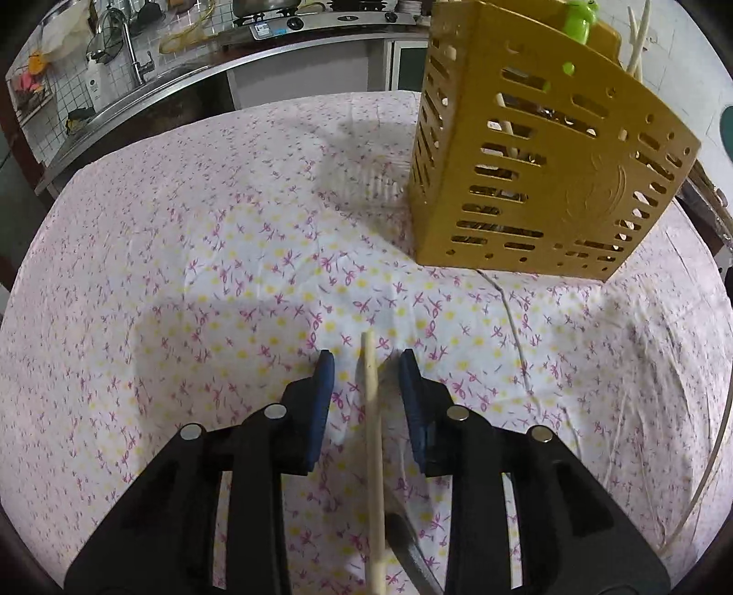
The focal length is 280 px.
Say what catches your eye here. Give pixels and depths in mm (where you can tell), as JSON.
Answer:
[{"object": "sink", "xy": [146, 93]}, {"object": "chopstick", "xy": [374, 453], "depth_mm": 99}, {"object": "thin white cable", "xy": [713, 456]}, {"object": "dark utensil", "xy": [408, 549]}]

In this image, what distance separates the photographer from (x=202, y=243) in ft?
0.494

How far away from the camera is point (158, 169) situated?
202mm

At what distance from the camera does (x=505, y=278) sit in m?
0.146

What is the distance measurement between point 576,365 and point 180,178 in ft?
1.025

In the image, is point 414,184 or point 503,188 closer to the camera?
point 503,188

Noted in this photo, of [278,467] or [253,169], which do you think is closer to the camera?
[278,467]

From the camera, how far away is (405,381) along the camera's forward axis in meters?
0.101

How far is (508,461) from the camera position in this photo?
0.064 meters

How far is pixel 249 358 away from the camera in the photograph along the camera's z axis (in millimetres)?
118

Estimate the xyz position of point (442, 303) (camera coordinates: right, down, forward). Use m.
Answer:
(0.037, 0.006, 0.136)

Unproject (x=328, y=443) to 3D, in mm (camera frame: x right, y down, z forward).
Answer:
(-15, 61, 102)

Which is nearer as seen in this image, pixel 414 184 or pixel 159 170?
pixel 414 184

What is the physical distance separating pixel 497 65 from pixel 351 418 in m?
0.141

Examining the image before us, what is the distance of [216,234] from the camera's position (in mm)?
154

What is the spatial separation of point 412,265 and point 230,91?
0.798m

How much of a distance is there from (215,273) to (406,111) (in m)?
0.242

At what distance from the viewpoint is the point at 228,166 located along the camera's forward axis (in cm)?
19.2
